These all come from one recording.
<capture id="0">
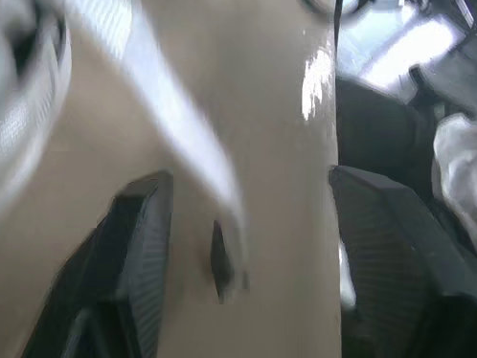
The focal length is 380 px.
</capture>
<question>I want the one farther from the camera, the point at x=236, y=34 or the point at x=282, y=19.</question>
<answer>point at x=282, y=19</answer>
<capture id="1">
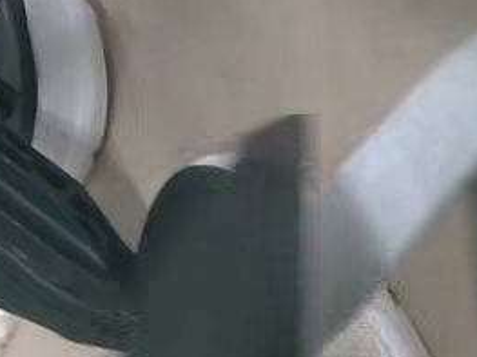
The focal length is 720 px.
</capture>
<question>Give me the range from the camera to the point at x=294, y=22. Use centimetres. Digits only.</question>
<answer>17.0</answer>
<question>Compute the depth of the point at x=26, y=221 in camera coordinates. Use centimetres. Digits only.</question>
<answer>18.6</answer>
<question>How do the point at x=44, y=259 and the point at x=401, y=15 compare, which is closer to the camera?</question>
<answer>point at x=401, y=15</answer>
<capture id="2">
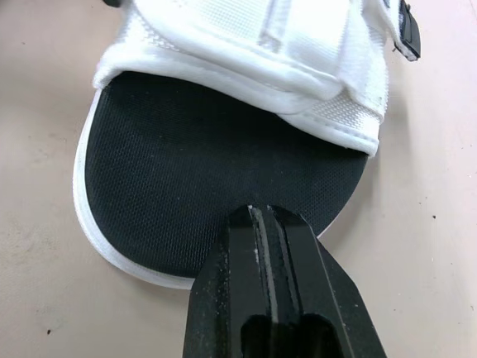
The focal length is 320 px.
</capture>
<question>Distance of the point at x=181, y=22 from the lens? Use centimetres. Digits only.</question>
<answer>7.9</answer>
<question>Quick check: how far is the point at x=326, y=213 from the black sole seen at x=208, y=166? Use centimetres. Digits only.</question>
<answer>4.5</answer>
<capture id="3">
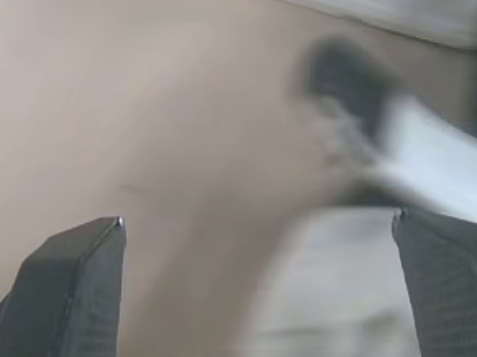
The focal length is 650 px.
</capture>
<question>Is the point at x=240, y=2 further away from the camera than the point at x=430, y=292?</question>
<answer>Yes</answer>
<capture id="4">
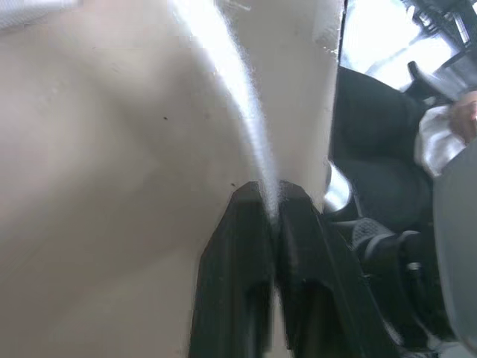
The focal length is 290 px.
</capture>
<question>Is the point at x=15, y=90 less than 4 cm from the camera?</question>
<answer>No</answer>
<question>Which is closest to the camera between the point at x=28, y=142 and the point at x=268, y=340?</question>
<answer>point at x=268, y=340</answer>
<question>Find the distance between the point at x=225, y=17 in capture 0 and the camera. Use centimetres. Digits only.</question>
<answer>23.3</answer>
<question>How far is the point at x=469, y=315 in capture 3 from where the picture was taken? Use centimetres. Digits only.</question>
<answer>7.6</answer>
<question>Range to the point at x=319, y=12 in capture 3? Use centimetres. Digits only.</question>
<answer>27.3</answer>
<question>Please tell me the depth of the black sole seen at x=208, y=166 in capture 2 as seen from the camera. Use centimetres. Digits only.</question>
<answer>9.8</answer>
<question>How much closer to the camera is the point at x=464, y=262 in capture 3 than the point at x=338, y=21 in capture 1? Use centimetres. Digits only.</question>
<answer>8.0</answer>
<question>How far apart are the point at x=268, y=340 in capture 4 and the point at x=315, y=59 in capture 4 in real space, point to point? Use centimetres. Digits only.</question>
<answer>17.7</answer>
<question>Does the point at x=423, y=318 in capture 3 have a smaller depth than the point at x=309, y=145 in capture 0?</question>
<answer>Yes</answer>
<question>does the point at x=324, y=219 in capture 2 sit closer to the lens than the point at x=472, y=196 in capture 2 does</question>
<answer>Yes</answer>
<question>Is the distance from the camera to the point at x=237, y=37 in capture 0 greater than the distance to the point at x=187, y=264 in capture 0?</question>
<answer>Yes</answer>
